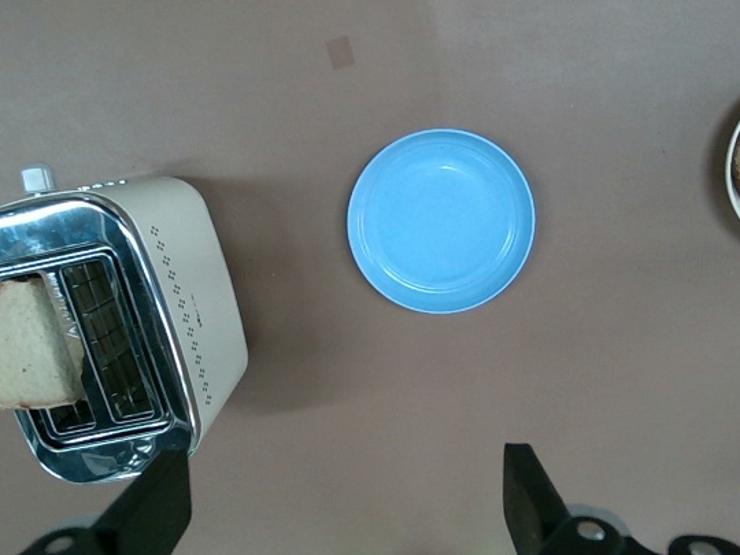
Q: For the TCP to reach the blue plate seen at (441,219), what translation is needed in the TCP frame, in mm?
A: You'd move 73 mm right, 65 mm up and 422 mm forward.
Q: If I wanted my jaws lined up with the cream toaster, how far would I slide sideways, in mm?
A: Around 162 mm left.
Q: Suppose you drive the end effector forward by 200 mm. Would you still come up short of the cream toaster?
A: Yep
